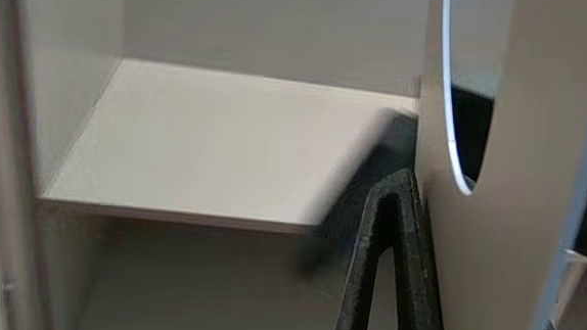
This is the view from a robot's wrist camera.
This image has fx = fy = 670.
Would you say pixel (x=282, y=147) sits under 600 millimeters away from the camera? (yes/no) no
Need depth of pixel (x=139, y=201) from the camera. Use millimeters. 921 millimeters
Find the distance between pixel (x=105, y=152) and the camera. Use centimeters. 100.8 centimeters
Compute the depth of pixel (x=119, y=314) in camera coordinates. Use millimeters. 1192 millimeters
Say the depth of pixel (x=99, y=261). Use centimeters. 125.9 centimeters
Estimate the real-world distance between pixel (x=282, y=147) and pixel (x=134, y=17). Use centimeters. 37.1 centimeters
